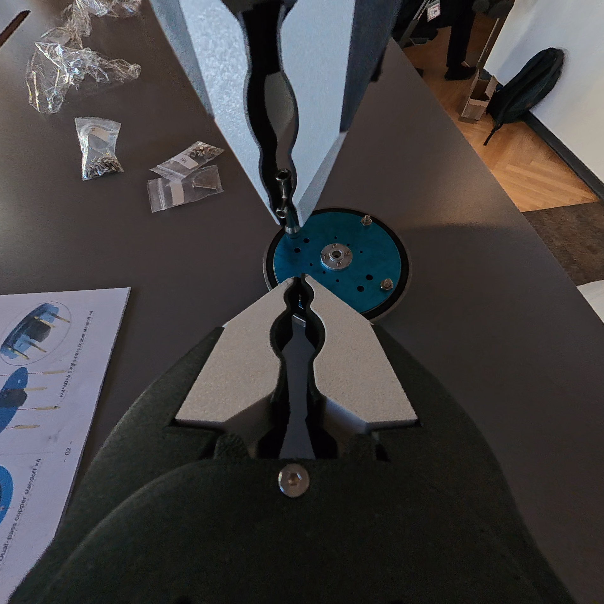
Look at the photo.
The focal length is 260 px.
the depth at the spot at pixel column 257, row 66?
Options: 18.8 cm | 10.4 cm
10.4 cm
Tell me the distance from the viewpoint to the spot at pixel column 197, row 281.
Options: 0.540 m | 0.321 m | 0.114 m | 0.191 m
0.191 m
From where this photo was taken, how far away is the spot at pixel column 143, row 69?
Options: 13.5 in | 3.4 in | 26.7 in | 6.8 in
13.5 in
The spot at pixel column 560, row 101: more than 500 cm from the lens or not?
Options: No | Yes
No
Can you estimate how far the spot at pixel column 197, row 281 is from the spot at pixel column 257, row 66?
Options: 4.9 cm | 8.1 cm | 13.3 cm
13.3 cm
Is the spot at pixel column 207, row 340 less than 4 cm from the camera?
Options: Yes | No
No
